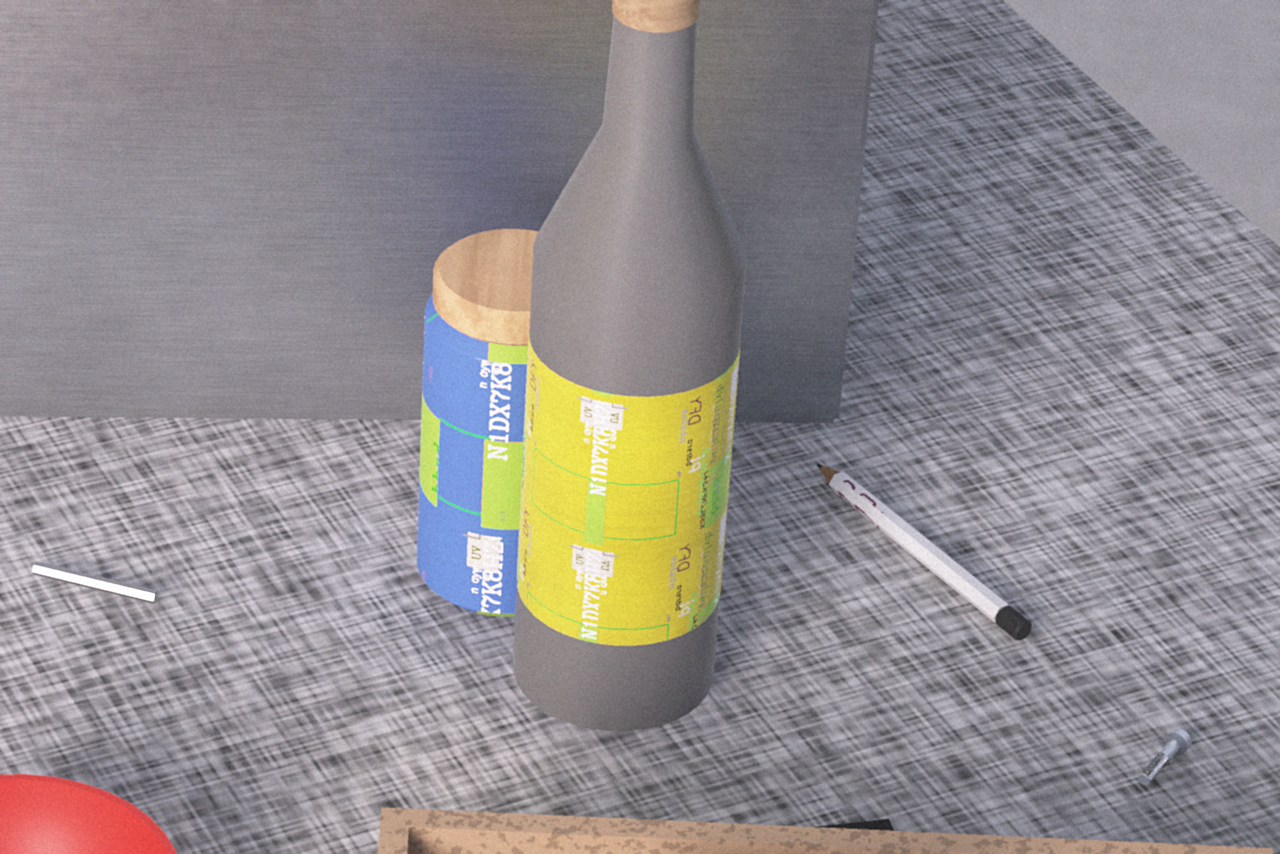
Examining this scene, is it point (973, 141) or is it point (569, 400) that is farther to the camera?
point (973, 141)

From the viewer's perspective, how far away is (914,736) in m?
1.688

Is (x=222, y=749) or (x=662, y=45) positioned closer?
(x=662, y=45)

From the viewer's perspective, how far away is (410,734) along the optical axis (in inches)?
65.84

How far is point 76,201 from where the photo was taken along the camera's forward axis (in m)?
1.773

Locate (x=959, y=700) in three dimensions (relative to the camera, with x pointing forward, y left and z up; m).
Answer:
(1.708, -0.121, -0.103)

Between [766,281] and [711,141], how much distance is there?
0.070 meters

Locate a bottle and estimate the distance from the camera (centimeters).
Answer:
(630, 402), 159.7 centimeters

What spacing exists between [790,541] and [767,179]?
5.64 inches

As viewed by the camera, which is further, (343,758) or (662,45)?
(343,758)

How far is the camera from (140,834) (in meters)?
1.552

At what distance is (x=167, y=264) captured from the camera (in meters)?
1.792

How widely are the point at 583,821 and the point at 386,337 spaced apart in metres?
0.356

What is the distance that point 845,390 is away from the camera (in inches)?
73.91

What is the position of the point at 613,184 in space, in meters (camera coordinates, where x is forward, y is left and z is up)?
(1.570, 0.009, 0.084)

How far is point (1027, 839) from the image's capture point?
1521mm

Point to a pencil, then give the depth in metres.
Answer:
(928, 554), 1.771 metres

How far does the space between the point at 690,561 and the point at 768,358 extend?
207 millimetres

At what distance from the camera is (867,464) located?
183.4cm
